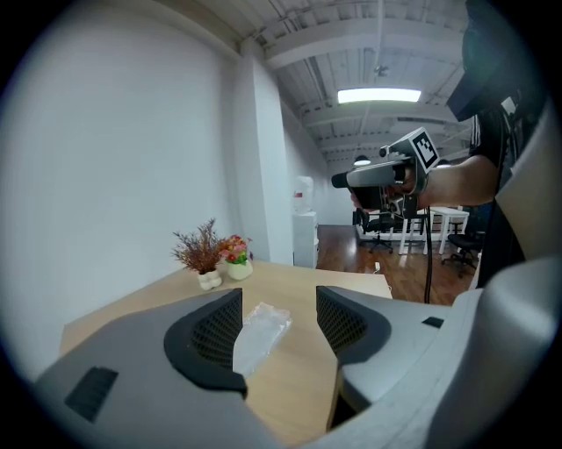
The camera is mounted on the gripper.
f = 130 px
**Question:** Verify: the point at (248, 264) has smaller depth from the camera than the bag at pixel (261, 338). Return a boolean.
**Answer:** false

